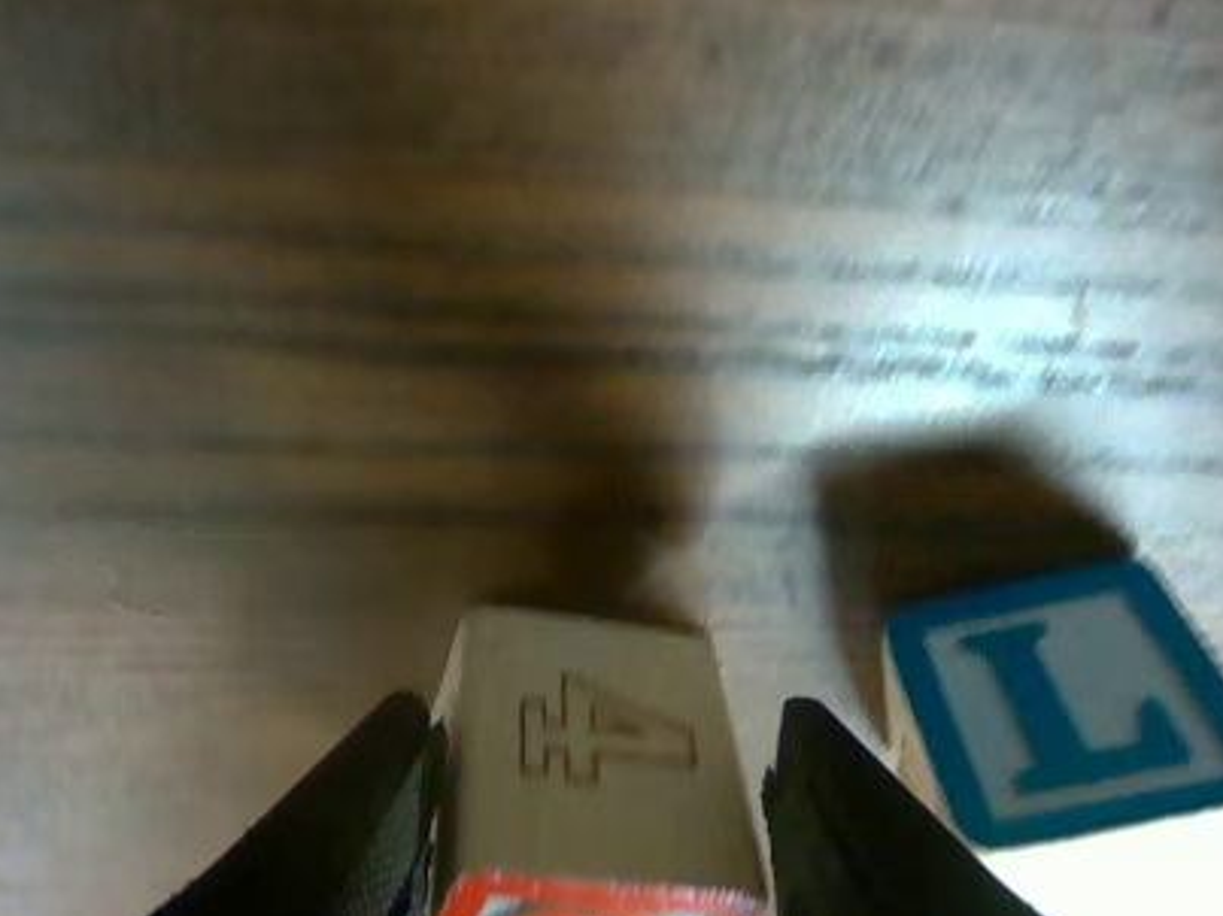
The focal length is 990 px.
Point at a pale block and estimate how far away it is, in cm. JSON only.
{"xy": [596, 829], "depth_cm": 8.3}
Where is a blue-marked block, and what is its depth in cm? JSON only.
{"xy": [1087, 756], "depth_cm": 9.4}
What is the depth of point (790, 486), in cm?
10.0
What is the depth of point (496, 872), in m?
0.079
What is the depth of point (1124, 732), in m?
0.096
